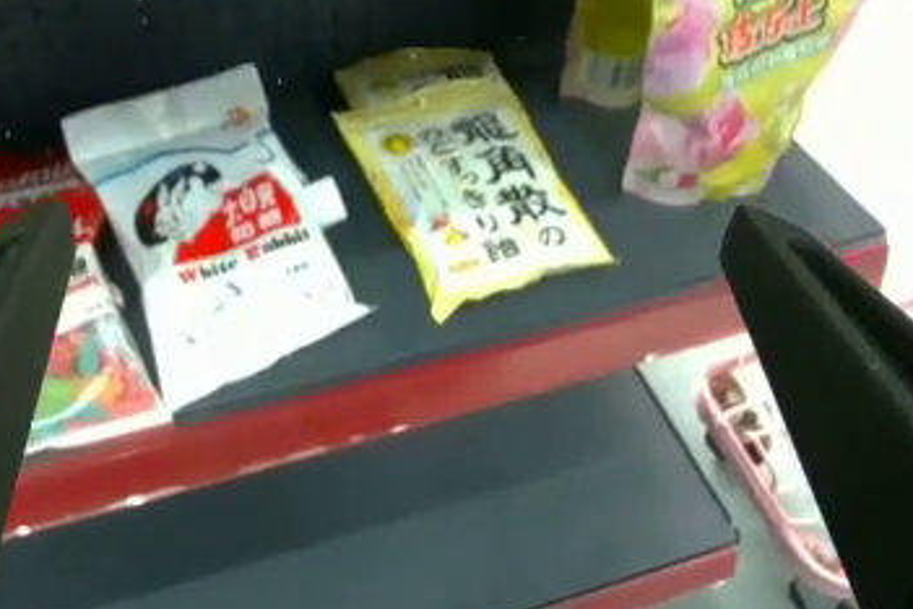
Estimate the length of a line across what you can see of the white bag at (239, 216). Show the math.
True size ~ 14.3 cm
Edge pixels: (130, 259), (329, 182)
Apparent size = sqrt((329 - 130)**2 + (259 - 182)**2) = 213 px
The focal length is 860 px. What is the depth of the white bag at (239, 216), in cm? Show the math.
Distance = focal length * true size / apparent size = 860 * 14.3 / 213 = 57.7 cm
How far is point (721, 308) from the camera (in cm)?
57.4
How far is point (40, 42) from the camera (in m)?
0.612
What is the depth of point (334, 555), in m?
0.854
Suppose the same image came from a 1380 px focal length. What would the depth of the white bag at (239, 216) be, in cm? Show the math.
Distance = focal length * true size / apparent size = 1380 * 14.3 / 213 = 92.6 cm
